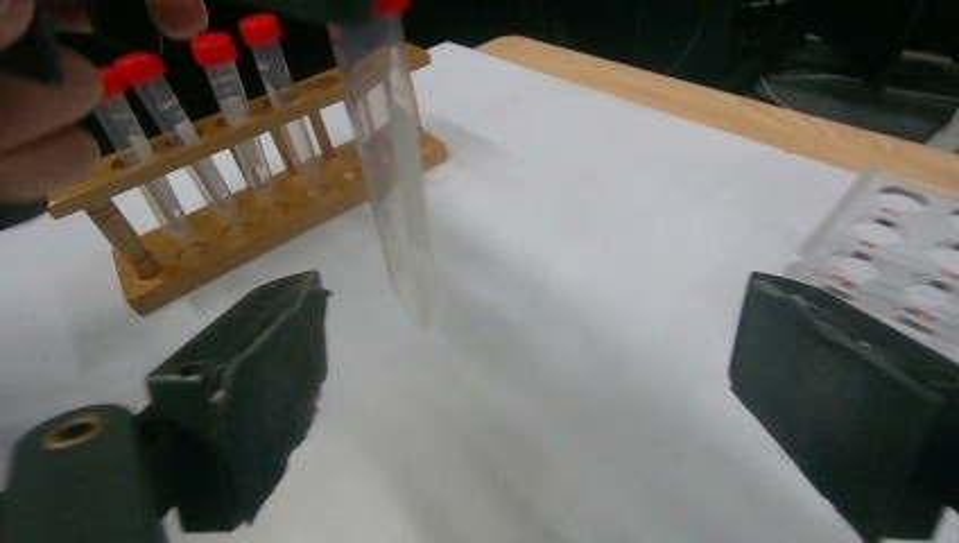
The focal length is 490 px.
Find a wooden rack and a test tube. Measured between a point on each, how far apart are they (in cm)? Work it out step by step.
Wooden rack: at (163, 268), depth ≈ 31.7 cm
Test tube: at (114, 114), depth ≈ 26.1 cm
Difference across the image ≈ 8.3 cm
Depth difference = 31.7 - 26.1 = 5.6 cm
Straight-line distance = √(difference across the image² + depth difference²) = √(8.3² + 5.6²) = 10.0 cm
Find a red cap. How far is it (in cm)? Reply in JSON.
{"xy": [141, 66], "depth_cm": 25.4}
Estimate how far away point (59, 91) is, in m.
0.133
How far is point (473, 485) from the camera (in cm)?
20.7
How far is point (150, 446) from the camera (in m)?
0.061
